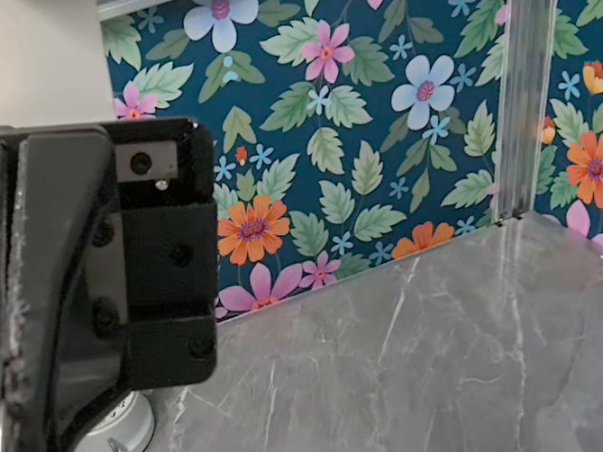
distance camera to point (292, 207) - 85.6 cm.
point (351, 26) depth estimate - 79.8 cm.
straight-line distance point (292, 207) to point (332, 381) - 25.7 cm.
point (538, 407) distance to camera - 63.2 cm.
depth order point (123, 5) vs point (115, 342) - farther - Point (123, 5).
